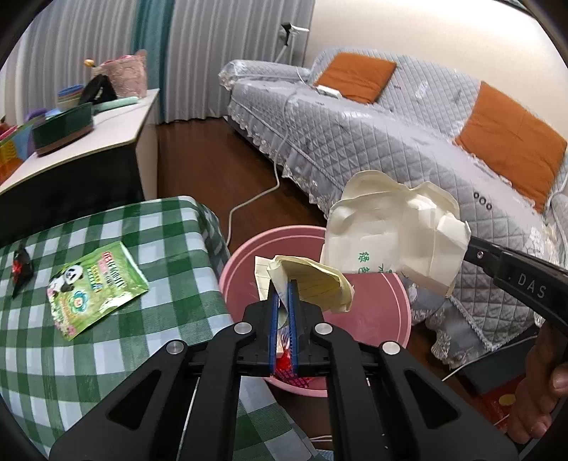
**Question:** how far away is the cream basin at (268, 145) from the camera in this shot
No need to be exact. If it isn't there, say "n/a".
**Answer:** n/a

**Question:** Point to a wooden floor. If it isn't there, say "n/a".
**Answer:** (212, 171)

**Question:** Point to any table. If it isn't there, say "n/a".
**Answer:** (171, 248)

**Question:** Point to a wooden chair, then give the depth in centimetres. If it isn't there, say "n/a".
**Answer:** n/a

